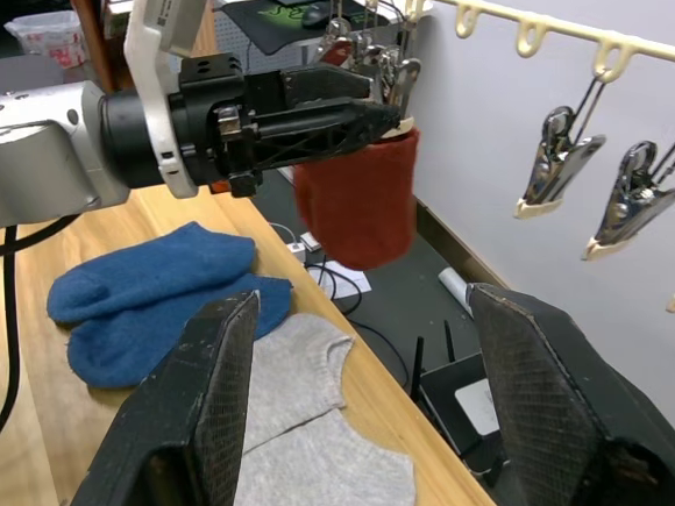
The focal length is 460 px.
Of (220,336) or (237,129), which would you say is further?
(237,129)

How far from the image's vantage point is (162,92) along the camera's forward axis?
0.20m

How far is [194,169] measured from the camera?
0.735ft

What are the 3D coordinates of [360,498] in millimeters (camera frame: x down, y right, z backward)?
(164, 15, -302)

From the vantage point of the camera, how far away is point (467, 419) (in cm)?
96.6

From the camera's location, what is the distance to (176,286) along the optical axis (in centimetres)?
40.6

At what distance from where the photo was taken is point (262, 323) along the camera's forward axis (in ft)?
1.30

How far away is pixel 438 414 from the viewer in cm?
96.7

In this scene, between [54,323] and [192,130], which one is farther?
[54,323]

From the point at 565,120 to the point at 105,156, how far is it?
0.22 metres

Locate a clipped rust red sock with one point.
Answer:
(357, 204)

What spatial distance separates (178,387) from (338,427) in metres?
0.29

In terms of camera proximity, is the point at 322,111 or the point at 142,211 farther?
the point at 142,211

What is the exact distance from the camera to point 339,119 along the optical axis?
0.21 meters

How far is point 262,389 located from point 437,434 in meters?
0.14

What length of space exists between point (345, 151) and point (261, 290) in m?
0.22

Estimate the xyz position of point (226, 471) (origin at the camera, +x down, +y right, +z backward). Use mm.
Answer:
(37, -19, -76)

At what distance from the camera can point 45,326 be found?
37.9 cm
